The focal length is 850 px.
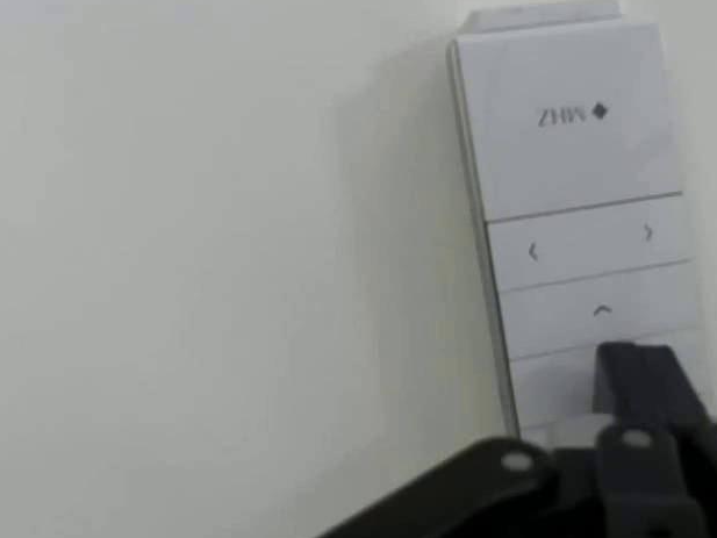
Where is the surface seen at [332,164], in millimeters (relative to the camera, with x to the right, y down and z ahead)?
(-5, -21, 179)

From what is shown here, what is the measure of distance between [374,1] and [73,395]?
100 millimetres

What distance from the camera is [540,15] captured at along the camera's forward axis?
16.9 cm

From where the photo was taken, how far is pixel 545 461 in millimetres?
121

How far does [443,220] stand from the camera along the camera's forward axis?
180 mm

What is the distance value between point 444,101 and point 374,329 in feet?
0.16

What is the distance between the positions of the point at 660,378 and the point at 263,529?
86mm

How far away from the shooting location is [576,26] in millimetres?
168

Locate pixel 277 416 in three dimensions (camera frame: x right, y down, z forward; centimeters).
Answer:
(-1.6, 3.0, 17.8)

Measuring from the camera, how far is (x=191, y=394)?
0.18m

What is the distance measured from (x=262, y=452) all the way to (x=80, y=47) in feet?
0.29

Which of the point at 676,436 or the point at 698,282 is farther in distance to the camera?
the point at 698,282

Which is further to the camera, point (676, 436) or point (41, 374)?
point (41, 374)

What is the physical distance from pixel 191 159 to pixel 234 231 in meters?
0.02

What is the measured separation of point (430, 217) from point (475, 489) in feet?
0.26

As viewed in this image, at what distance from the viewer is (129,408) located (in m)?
0.18

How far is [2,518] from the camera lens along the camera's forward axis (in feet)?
0.58

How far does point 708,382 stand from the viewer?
0.17m

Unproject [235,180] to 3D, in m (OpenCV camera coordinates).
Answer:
(-0.024, -0.018, 0.179)

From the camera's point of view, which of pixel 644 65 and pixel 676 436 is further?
pixel 644 65

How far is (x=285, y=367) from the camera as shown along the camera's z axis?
17.8cm
